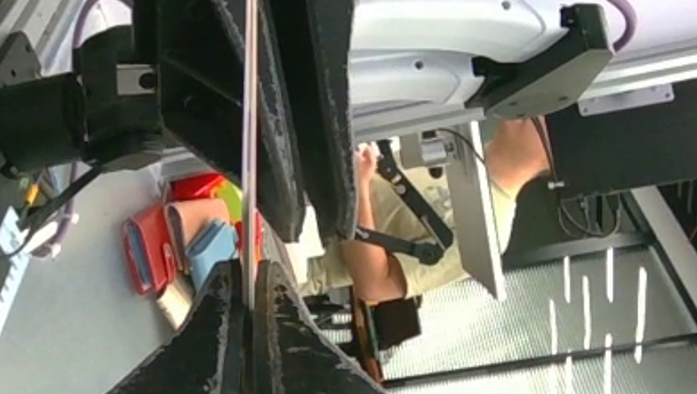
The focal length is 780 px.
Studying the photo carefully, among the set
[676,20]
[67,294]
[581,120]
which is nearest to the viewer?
[67,294]

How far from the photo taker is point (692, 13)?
2.824 feet

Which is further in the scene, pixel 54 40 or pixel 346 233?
pixel 54 40

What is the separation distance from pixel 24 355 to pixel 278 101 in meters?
0.40

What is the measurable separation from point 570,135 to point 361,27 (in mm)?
667

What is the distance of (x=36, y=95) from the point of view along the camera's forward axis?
1.647ft

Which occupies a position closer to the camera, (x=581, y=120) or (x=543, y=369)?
(x=581, y=120)

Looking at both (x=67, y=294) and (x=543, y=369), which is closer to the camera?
(x=67, y=294)

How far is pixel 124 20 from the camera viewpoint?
791 mm

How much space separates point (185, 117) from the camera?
0.22 meters

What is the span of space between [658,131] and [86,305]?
75.8cm

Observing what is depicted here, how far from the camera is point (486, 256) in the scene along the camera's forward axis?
118.5 centimetres

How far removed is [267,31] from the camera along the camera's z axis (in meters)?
0.20

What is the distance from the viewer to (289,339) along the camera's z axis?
101mm

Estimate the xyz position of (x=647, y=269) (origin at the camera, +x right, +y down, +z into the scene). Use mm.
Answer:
(1759, 428, 4859)

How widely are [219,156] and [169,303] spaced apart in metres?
0.61

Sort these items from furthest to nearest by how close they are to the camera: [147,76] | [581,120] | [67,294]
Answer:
[581,120] > [67,294] > [147,76]

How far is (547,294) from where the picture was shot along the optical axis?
491.2 cm

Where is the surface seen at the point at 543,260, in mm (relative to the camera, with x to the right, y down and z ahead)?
(1222, 402, 5136)

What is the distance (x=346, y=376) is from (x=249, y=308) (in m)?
0.03

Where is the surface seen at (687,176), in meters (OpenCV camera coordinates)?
(0.432, -0.028, 1.053)

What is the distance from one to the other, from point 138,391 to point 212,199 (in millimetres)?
816

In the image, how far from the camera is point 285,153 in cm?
19.1
